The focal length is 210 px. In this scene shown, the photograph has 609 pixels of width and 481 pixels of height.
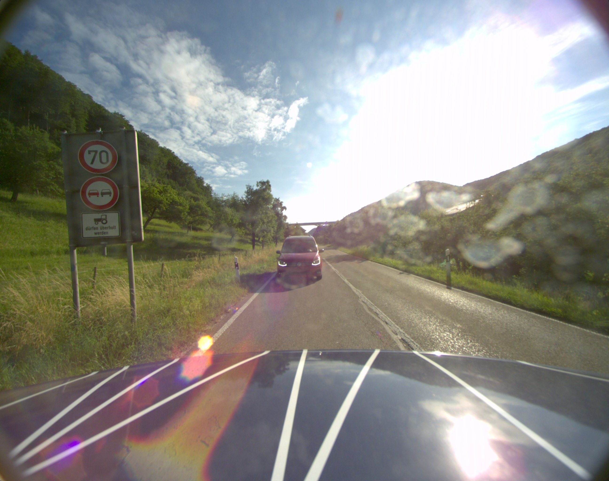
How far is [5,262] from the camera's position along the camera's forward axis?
9563 mm

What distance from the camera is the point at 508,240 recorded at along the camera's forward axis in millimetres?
8482

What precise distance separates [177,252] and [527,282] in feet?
72.1

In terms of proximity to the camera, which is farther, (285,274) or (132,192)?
(285,274)

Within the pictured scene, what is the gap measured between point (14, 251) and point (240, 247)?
19.3 m

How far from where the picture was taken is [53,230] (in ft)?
52.3

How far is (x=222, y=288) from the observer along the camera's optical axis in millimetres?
7090

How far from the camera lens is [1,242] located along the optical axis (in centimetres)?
1107

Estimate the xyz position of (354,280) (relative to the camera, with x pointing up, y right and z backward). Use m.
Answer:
(-1.51, 1.98, -8.69)

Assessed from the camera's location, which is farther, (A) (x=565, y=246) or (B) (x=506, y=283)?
(B) (x=506, y=283)

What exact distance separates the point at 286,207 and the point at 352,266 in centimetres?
3242

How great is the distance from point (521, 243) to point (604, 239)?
2.99 m

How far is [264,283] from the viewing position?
8.79 meters

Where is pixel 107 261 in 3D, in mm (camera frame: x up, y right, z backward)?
(-1113, -12191, -13133)

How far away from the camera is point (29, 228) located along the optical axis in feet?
48.7

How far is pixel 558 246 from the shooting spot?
238 inches

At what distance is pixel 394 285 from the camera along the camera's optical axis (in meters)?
7.47

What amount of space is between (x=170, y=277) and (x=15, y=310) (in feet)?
15.3

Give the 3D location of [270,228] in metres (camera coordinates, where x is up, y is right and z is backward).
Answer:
(1.68, -4.23, -25.35)

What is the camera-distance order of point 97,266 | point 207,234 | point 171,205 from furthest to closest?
point 207,234 → point 171,205 → point 97,266

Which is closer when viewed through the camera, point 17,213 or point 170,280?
point 170,280

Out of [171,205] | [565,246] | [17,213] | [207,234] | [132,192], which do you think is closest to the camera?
[132,192]

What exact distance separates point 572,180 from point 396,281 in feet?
23.0
